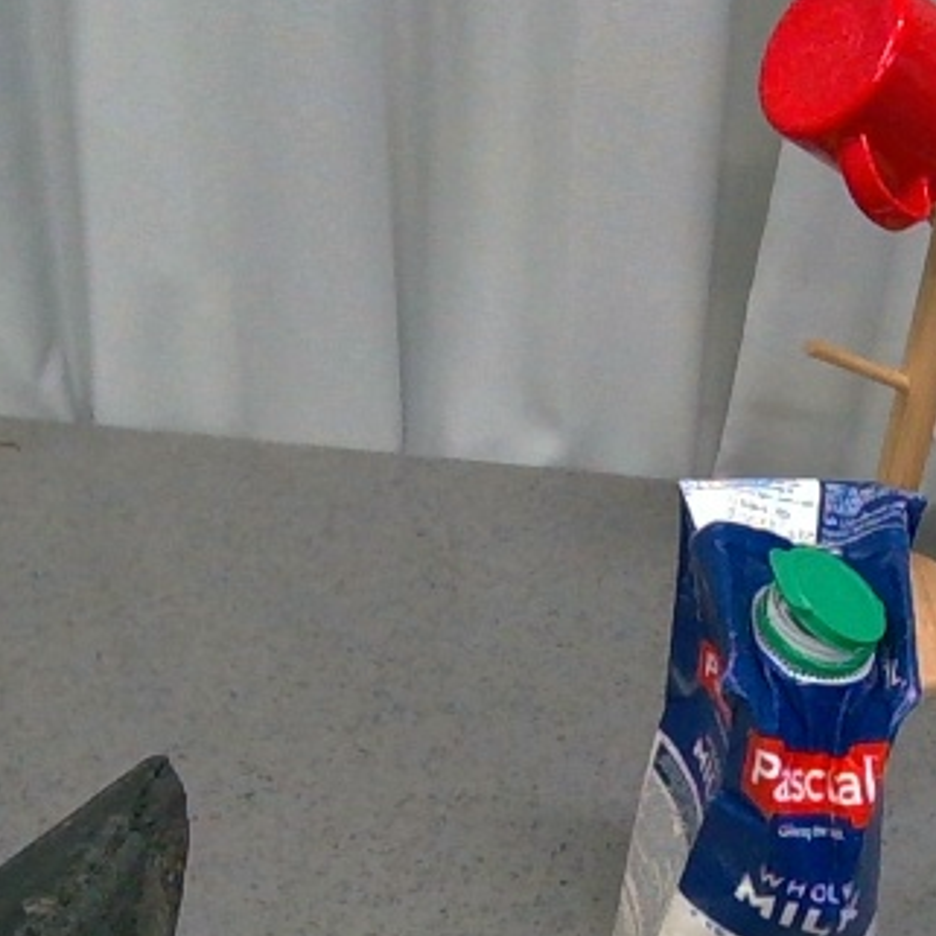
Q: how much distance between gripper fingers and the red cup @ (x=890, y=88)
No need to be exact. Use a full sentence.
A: The distance separating the red cup @ (x=890, y=88) from the fingertips is 15 inches.
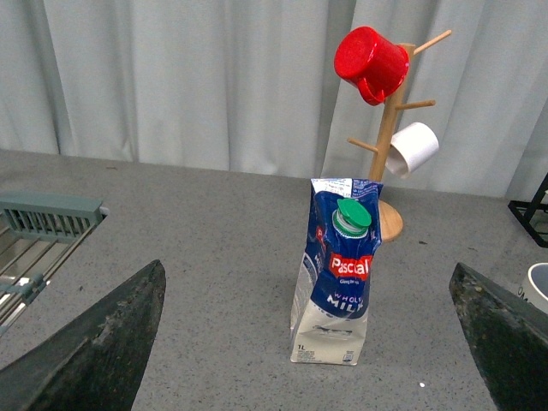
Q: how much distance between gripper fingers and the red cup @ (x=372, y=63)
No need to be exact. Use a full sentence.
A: The distance separating the red cup @ (x=372, y=63) from the fingertips is 15 inches.
